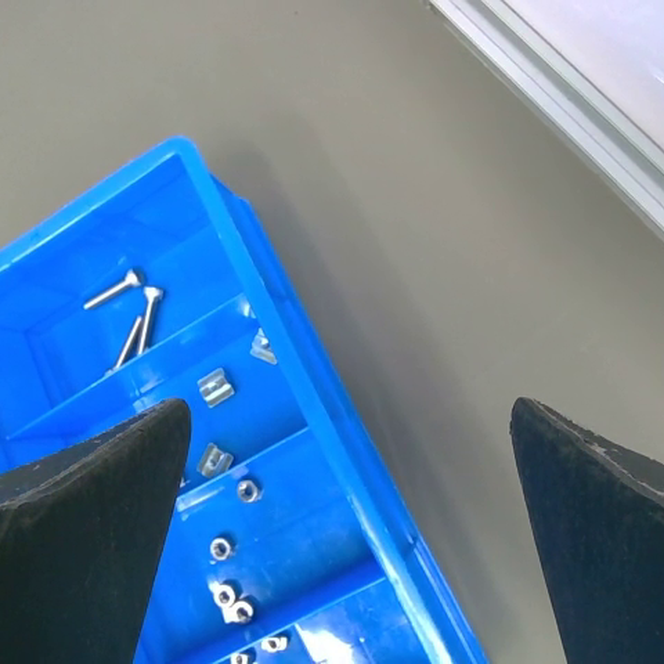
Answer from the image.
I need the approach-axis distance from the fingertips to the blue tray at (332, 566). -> Around 2.3 centimeters to go.
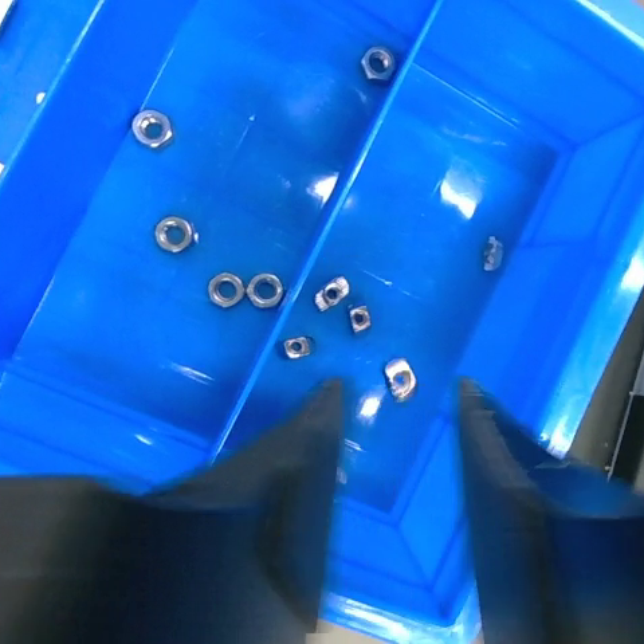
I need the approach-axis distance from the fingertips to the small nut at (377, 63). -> Around 13.9 centimeters to go.
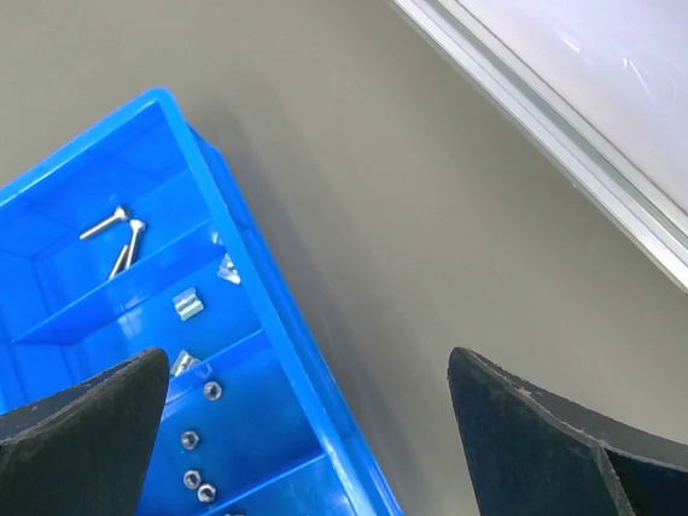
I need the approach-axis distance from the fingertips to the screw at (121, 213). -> Around 21.6 centimeters to go.
